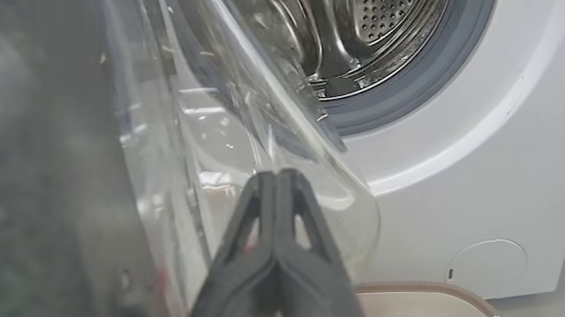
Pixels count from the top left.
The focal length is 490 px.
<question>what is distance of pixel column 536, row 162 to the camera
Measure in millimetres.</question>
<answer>574</answer>
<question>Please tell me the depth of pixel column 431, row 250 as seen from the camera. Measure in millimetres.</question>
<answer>638</answer>
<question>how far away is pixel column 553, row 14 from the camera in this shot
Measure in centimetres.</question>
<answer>49.9</answer>
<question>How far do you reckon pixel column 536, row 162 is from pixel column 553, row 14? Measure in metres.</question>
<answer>0.174</answer>
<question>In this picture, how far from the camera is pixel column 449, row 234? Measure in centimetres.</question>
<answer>62.5</answer>
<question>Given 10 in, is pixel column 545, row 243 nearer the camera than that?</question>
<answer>no</answer>
